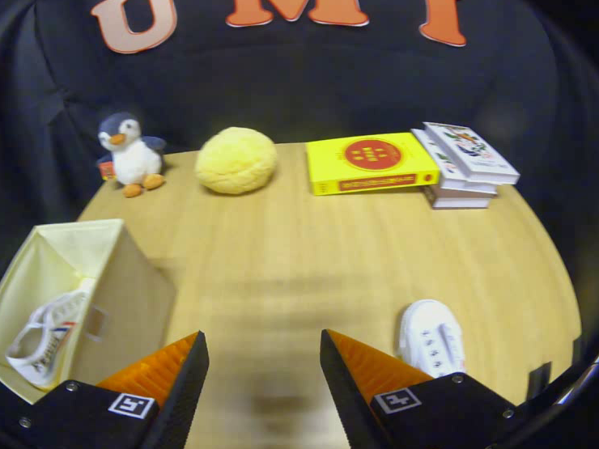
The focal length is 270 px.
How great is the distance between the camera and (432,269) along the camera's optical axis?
1.278 ft

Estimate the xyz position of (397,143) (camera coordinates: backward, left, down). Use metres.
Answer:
(-0.546, -0.224, -0.206)

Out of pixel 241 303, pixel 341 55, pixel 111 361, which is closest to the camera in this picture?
pixel 111 361

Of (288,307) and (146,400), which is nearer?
(146,400)

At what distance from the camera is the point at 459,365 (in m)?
0.22

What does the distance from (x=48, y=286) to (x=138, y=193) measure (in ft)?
1.12

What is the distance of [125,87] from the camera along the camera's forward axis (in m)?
0.59

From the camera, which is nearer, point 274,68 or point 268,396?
point 268,396

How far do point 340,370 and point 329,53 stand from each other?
710mm

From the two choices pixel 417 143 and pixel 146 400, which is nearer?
pixel 146 400

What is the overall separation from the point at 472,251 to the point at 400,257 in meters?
0.15

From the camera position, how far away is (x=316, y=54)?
536 millimetres

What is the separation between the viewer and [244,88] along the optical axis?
2.026 ft

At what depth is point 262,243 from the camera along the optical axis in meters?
0.43

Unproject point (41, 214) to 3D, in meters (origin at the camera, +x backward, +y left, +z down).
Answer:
(-0.650, 0.963, -0.050)

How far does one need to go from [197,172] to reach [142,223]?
16.5 centimetres

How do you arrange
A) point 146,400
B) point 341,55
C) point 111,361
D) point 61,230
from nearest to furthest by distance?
point 146,400 → point 111,361 → point 61,230 → point 341,55

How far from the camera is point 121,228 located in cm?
22.8

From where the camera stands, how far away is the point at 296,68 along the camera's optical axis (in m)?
0.57

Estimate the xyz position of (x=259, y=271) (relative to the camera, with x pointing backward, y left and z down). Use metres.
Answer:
(-0.395, 0.060, 0.082)

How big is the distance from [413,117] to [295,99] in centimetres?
33.4

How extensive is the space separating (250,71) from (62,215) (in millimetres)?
899

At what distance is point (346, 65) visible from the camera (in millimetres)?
556
